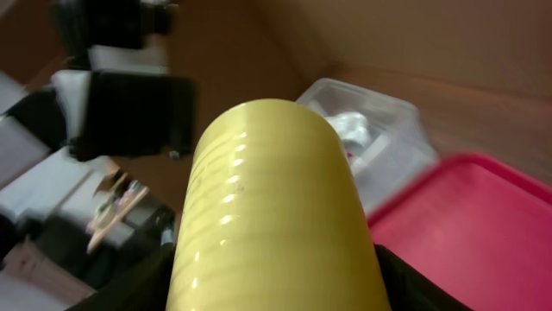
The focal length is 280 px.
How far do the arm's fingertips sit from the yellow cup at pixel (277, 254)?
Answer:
0.031m
